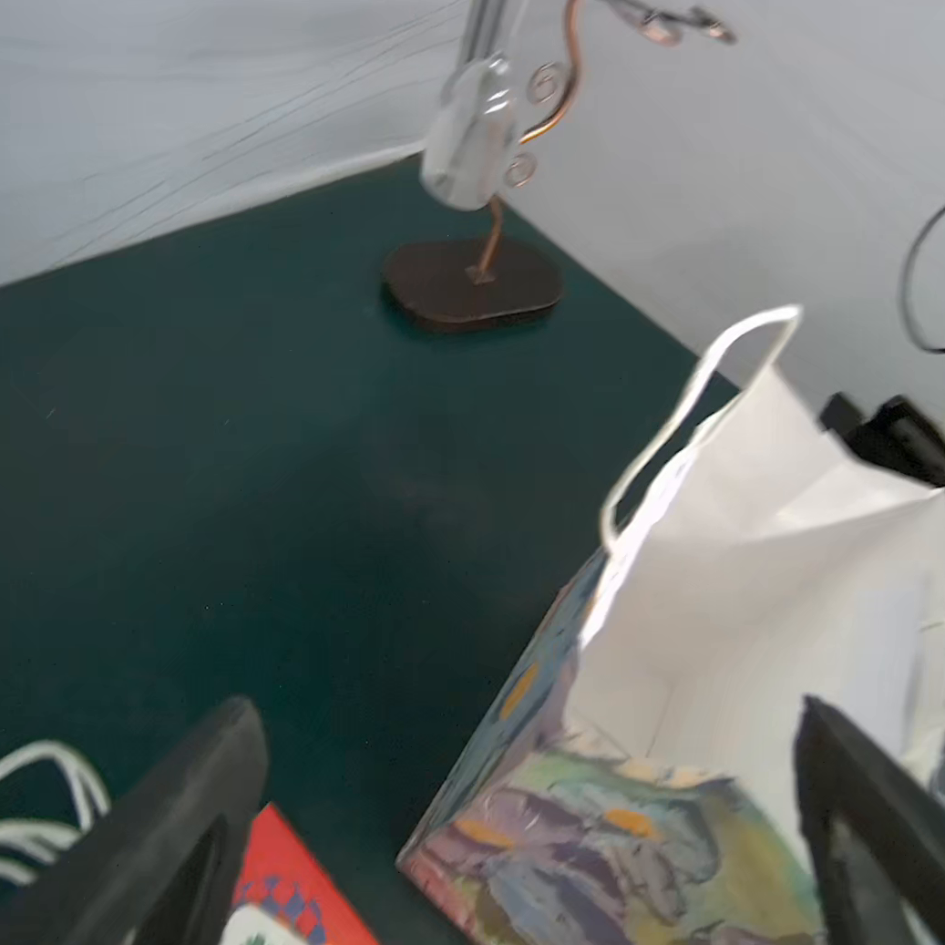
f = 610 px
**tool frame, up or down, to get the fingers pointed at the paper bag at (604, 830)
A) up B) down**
B)

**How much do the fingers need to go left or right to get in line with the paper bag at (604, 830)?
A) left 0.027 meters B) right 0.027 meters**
B)

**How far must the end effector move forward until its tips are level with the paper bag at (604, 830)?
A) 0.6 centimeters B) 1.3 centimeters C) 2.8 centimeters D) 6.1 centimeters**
D)

